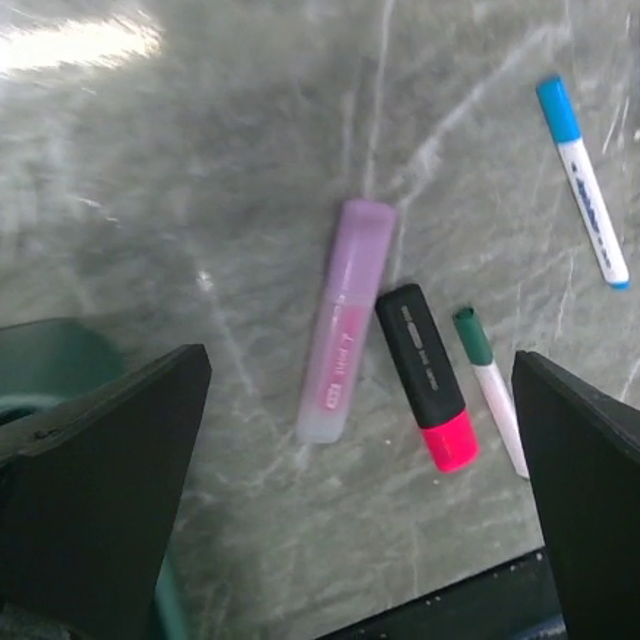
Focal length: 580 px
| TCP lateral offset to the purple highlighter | Left 11 millimetres. |
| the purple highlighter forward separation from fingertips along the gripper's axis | 72 millimetres. |
